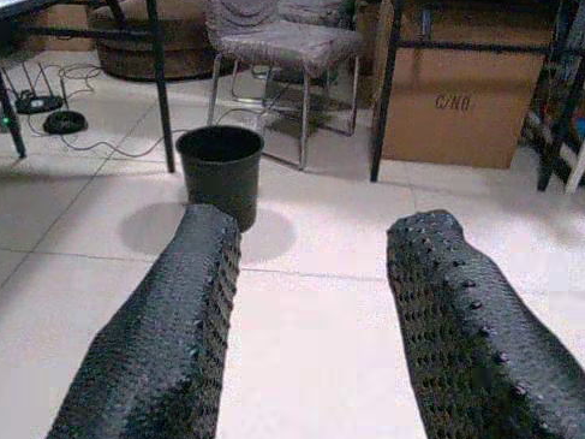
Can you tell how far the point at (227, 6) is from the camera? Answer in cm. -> 166.3
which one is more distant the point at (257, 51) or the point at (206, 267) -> point at (257, 51)
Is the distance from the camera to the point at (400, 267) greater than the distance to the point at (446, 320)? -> Yes
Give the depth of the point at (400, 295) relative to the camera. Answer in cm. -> 9.5
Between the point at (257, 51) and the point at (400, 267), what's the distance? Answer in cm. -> 161.1
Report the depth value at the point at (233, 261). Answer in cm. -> 9.0
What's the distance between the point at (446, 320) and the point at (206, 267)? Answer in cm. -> 3.6
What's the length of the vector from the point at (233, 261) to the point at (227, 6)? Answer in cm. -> 175.8
